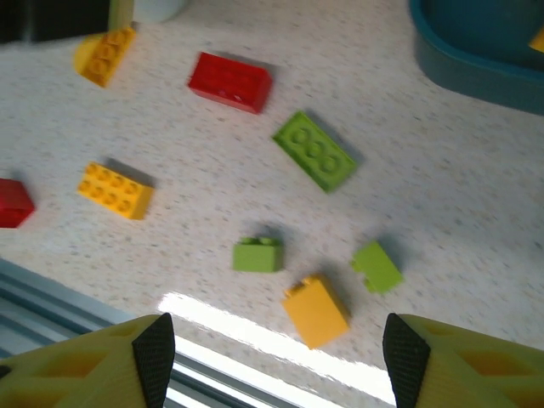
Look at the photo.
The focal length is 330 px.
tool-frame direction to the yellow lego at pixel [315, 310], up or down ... down
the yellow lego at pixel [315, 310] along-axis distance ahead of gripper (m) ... 0.10
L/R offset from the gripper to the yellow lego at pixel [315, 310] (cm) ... right 3
